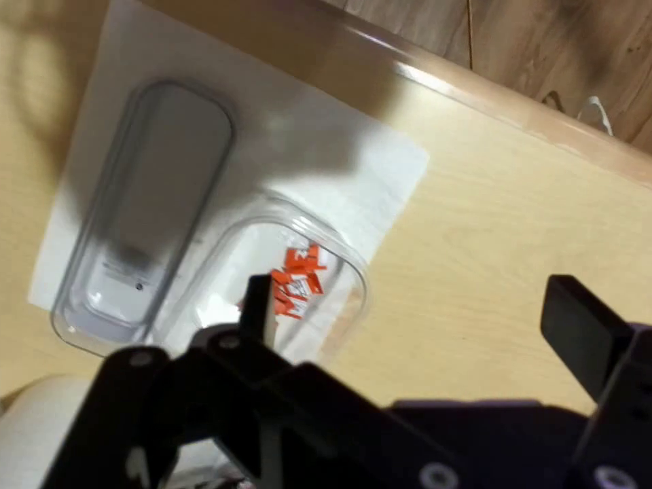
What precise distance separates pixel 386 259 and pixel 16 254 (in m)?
0.341

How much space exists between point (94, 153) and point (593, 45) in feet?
3.974

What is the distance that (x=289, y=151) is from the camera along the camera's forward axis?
423 mm

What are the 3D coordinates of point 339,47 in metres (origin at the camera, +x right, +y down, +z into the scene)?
(0.010, -0.155, 0.394)

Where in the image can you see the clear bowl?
[261,247]

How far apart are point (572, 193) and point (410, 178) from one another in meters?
0.145

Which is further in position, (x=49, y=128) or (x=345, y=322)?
(x=345, y=322)

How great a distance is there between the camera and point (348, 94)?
0.407m

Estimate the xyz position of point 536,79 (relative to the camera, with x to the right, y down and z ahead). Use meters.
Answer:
(0.513, -0.403, 1.224)

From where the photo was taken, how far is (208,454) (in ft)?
1.687

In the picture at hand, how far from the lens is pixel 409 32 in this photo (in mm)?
1170

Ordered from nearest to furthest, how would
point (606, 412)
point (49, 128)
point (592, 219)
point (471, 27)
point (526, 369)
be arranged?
point (606, 412)
point (49, 128)
point (592, 219)
point (526, 369)
point (471, 27)

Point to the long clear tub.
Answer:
[153,190]

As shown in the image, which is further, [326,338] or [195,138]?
[326,338]

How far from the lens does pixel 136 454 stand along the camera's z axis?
82 millimetres

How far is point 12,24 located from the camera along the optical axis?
1.252 feet

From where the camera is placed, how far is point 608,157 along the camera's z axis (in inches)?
17.16

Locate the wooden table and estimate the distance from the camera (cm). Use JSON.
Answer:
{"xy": [479, 258], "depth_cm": 46.7}

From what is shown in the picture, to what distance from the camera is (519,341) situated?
505 mm

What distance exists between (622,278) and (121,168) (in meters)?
0.471
